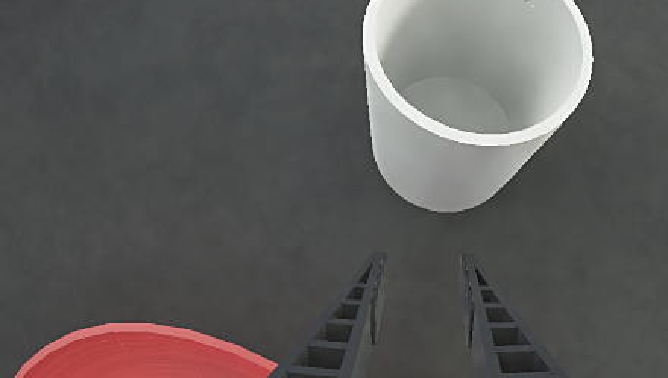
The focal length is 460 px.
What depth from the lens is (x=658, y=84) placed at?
0.644ft

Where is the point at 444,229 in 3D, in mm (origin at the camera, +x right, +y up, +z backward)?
(47, -18, -194)

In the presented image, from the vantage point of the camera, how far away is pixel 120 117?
22.5cm

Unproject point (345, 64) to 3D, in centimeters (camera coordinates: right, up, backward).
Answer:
(0.5, 6.0, -21.8)

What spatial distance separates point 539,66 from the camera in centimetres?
14.9

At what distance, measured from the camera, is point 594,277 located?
0.180m

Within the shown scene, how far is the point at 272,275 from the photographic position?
0.198 metres

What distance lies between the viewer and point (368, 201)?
201mm

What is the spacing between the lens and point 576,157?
0.194 metres

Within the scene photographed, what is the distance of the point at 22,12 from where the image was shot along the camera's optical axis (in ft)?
0.838

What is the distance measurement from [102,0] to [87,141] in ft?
0.301
